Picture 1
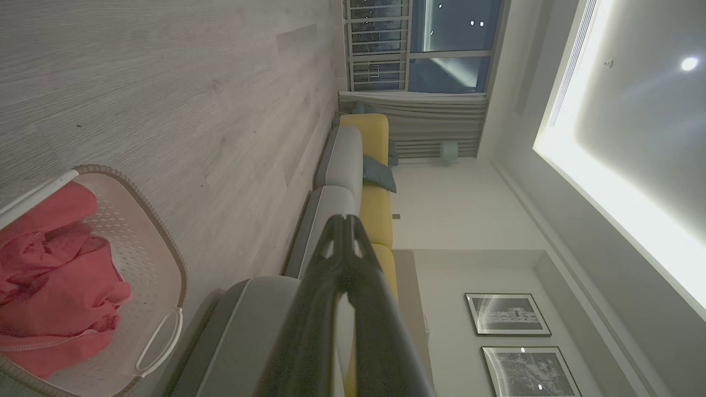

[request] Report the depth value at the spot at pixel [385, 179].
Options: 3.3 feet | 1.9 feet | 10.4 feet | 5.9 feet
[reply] 10.4 feet
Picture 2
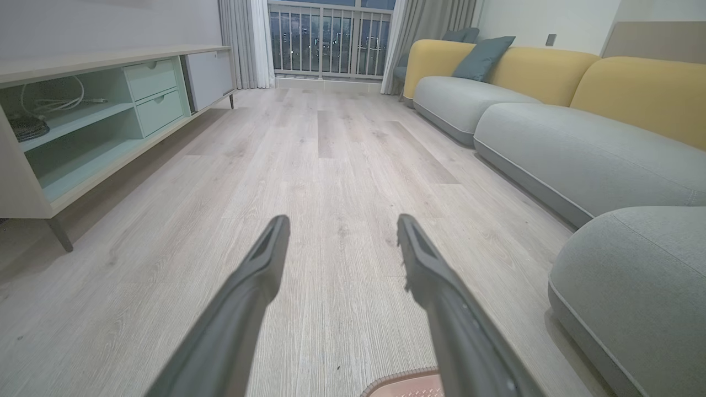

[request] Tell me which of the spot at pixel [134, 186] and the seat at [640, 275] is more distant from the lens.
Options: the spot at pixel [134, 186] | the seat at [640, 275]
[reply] the spot at pixel [134, 186]
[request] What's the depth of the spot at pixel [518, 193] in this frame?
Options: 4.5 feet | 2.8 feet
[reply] 4.5 feet
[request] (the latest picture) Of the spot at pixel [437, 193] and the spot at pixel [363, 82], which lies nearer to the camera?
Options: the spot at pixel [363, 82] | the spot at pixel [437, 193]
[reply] the spot at pixel [437, 193]
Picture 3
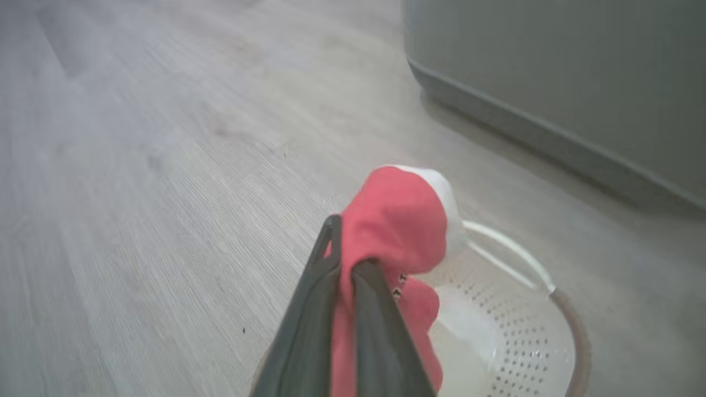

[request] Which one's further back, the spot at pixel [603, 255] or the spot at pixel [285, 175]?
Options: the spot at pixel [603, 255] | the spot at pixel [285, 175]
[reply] the spot at pixel [285, 175]
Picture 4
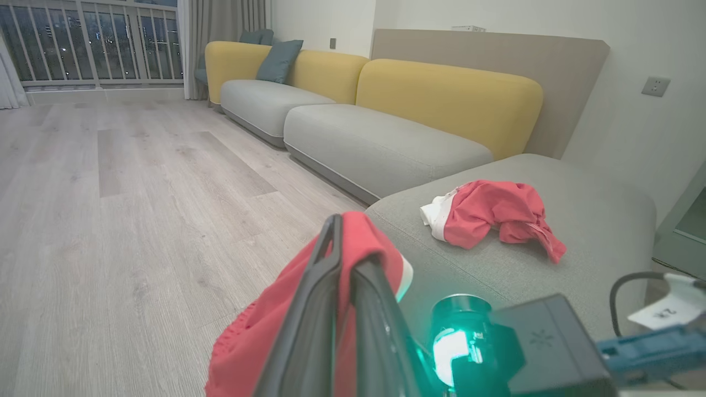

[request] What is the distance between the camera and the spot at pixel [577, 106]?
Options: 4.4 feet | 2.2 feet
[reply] 4.4 feet
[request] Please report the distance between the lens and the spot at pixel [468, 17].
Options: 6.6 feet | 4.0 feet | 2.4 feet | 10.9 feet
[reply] 6.6 feet
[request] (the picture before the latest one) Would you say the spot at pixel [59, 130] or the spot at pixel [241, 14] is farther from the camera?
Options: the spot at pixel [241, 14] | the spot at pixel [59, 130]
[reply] the spot at pixel [241, 14]
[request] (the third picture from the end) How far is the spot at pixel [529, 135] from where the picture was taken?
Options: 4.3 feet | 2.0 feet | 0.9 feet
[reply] 4.3 feet
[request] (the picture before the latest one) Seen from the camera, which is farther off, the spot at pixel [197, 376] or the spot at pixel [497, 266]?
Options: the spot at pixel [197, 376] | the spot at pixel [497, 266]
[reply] the spot at pixel [197, 376]
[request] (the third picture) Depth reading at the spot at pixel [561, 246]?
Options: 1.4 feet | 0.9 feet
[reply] 1.4 feet
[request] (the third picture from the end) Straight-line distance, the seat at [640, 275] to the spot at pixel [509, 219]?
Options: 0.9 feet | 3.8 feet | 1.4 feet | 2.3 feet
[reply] 2.3 feet
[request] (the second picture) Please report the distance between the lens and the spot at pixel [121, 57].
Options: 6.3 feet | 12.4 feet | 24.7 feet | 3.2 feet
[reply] 3.2 feet
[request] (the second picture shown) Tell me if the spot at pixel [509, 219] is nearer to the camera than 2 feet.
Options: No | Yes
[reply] No
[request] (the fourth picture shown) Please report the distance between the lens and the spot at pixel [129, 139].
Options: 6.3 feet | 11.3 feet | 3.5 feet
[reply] 6.3 feet
